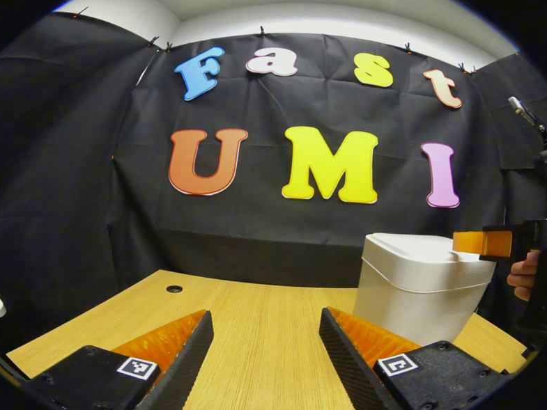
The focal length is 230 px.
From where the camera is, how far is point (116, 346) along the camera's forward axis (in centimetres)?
26.8

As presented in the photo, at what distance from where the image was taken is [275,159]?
76.7 centimetres

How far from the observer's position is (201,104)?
79.1 centimetres

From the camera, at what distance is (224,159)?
2.515ft

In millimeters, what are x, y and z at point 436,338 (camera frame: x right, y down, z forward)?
(241, 212, 199)

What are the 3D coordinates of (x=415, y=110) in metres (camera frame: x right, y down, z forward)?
(0.582, -0.457, 0.704)

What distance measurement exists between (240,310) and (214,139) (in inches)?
25.84

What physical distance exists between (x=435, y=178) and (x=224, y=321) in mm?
878

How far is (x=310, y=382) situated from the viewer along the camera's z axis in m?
0.261

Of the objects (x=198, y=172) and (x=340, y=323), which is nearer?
(x=340, y=323)

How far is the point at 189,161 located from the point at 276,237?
0.442 metres

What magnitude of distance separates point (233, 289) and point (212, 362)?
0.360 meters

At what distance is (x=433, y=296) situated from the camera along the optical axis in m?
0.202

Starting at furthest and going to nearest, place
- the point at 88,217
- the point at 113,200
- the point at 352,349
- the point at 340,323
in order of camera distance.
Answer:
the point at 113,200, the point at 88,217, the point at 340,323, the point at 352,349

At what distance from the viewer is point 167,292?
0.572 m

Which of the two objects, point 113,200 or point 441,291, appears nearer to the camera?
point 441,291

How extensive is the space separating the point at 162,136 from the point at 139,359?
35.46 inches

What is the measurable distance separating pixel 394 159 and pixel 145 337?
34.07 inches

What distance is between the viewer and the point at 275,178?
0.760m

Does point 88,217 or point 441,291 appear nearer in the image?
point 441,291

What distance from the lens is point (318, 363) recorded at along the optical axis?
31.8 centimetres

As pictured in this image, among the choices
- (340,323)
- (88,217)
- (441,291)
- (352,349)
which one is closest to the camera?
(352,349)

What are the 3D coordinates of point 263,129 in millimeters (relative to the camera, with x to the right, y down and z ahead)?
(-35, -315, 778)
